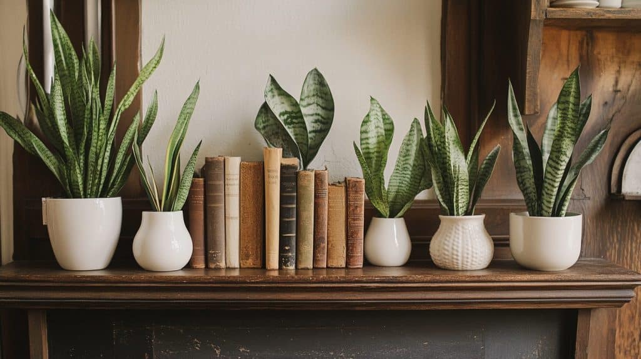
distance from the white ceramic pot at (82, 230) to the potted plant at (550, 181) is roughly 87 cm
The range from the camera to the ribbed ceramic vase at (461, 243) is 128 cm.
The spot at (328, 162) is at a depth of 144 cm.
By my estimate, the white ceramic pot at (82, 230) is 125 cm from the camera.
The scene depth at the potted plant at (550, 181) is 126 cm.
